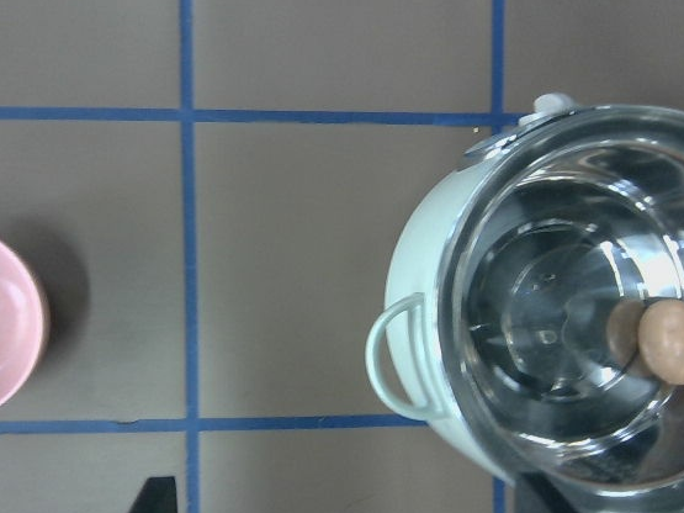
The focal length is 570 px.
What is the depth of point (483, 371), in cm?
40.7
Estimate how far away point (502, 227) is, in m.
0.403
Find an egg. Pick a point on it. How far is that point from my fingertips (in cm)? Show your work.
Where the fingertips would meet: pixel (341, 489), depth ≈ 16.0 cm
Egg: pixel (662, 332), depth ≈ 39.0 cm
Ahead = object depth - fingertip depth = 39.0 - 16.0 = 23.0 cm
Right of the fingertips ≈ 23.7 cm
Down from the fingertips ≈ -2.3 cm
Straight-line distance = sqrt(ahead^2 + right^2 + down^2) = sqrt(23.0^2 + 23.7^2 + (-2.3)^2) = 33.1 cm
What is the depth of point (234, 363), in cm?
44.2
